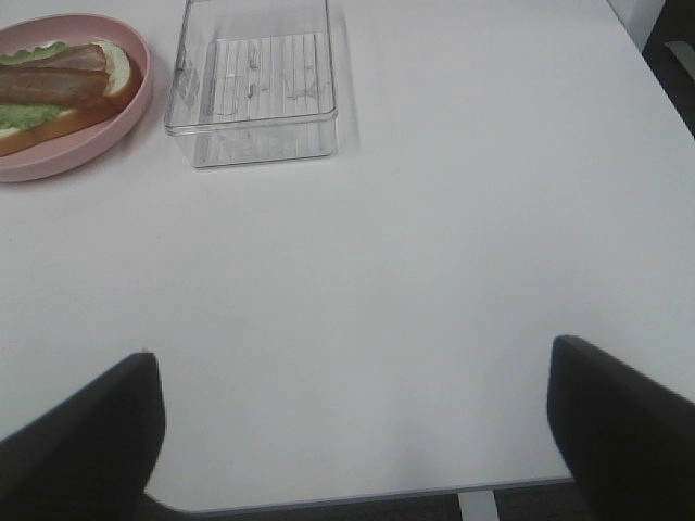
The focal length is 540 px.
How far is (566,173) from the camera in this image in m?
0.421

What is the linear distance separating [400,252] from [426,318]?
0.180 feet

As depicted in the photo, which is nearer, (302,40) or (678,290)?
(678,290)

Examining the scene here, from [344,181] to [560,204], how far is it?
0.537 ft

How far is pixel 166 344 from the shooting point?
1.183 ft

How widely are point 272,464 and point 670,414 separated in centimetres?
26.8

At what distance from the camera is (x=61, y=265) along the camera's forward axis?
401 mm

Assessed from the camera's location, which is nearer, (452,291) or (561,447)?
(561,447)

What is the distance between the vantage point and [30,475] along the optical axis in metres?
0.073

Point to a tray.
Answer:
[255, 88]

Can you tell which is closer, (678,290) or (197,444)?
(197,444)

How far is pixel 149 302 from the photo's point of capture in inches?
14.93

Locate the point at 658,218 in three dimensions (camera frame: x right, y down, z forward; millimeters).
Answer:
(222, -17, 392)

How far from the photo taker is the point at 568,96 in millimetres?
467

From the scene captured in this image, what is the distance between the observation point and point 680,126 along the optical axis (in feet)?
1.446

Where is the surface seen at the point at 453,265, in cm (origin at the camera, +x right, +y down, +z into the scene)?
(7.4, 1.7, 38.0)

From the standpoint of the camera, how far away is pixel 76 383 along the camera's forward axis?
13.76 inches
